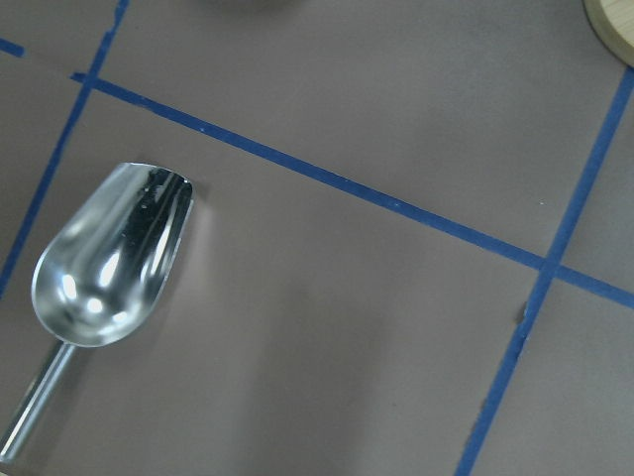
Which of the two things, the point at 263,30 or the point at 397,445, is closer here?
the point at 397,445

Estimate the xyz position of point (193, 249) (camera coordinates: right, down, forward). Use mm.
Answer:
(-101, 10, 372)

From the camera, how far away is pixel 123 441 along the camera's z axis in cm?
37.1

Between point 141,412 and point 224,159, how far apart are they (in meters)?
0.215

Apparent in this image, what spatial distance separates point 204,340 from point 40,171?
0.209 meters

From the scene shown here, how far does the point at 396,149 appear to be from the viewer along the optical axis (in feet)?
1.157

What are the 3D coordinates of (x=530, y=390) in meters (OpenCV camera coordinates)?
(0.152, 0.110, 0.328)

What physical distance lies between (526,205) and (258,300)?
0.705ft

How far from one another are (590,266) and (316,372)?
21.4 centimetres

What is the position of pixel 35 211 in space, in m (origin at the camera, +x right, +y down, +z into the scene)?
(-0.246, -0.021, 0.397)

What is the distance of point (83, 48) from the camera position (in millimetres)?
399

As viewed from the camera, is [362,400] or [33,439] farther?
[33,439]

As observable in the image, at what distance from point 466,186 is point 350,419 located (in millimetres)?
196

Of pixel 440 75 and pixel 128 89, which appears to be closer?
pixel 440 75

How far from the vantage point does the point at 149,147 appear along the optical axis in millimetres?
384

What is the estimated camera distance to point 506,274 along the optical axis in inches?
13.19

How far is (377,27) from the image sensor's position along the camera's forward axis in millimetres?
361

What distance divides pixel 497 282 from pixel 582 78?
16.2 centimetres

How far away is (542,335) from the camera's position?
32.9 centimetres

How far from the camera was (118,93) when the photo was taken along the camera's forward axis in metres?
0.391

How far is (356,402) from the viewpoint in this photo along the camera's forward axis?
0.345 metres
